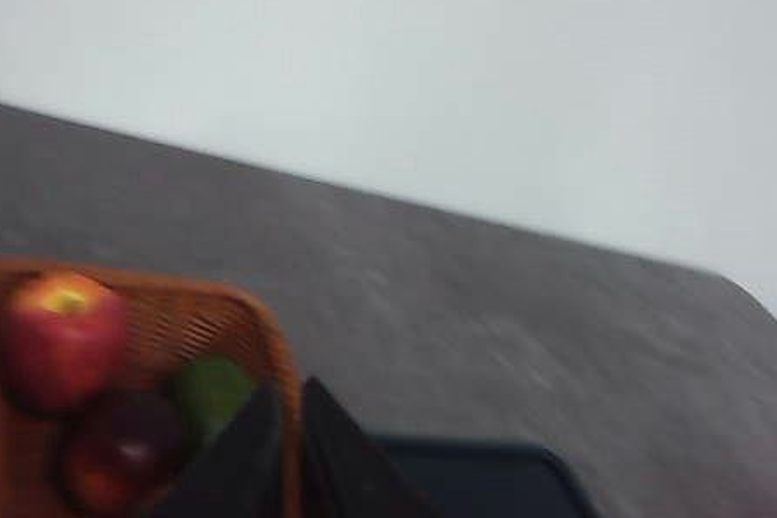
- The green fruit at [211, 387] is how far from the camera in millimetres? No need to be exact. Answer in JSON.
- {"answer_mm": 443}
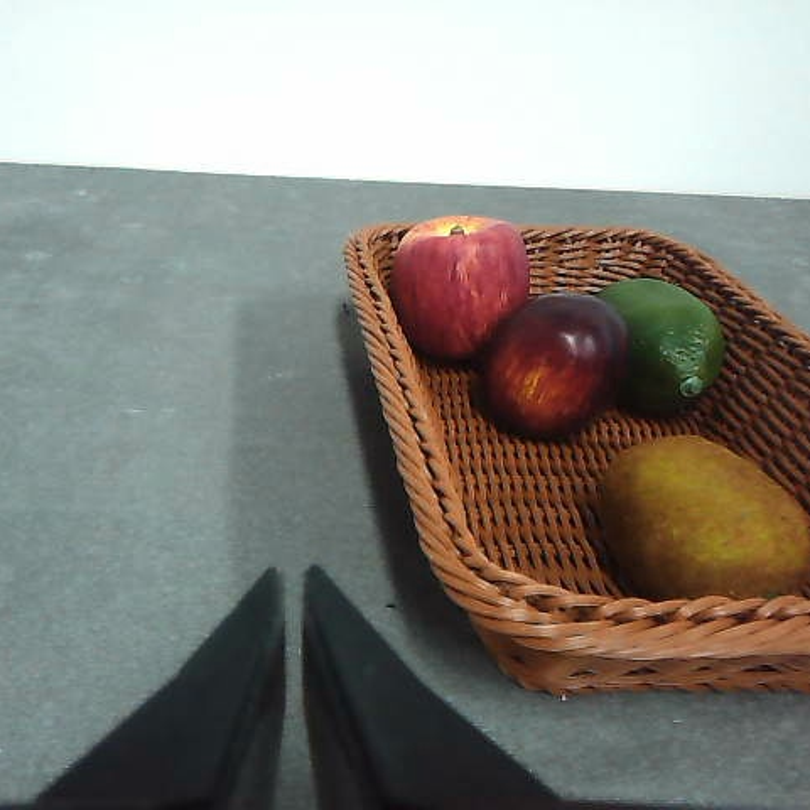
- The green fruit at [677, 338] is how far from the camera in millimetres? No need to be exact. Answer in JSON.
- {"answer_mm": 343}
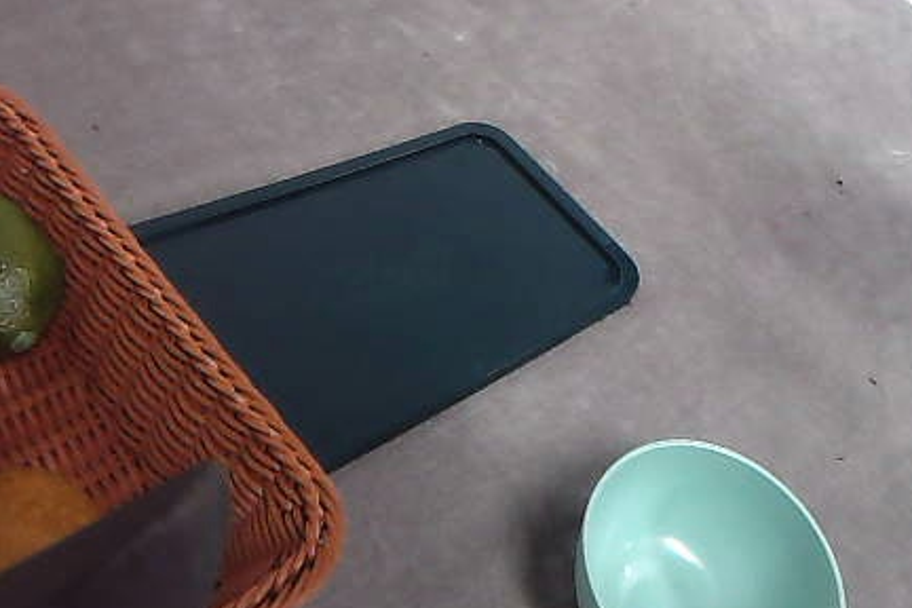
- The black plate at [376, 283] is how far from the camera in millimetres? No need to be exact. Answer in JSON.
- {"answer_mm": 511}
